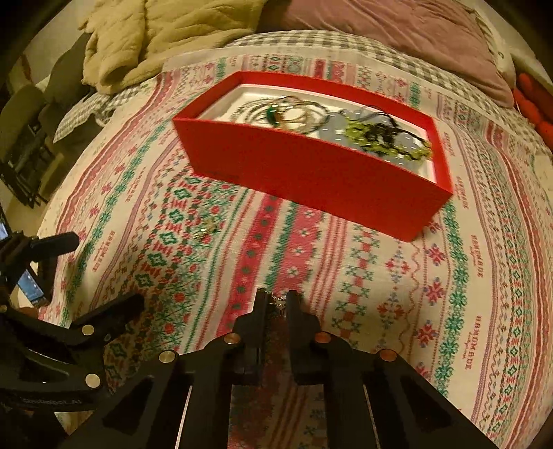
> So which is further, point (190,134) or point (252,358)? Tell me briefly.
I'd go with point (190,134).
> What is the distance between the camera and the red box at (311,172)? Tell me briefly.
Somewhere near 11.8 centimetres.
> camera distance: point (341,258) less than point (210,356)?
No
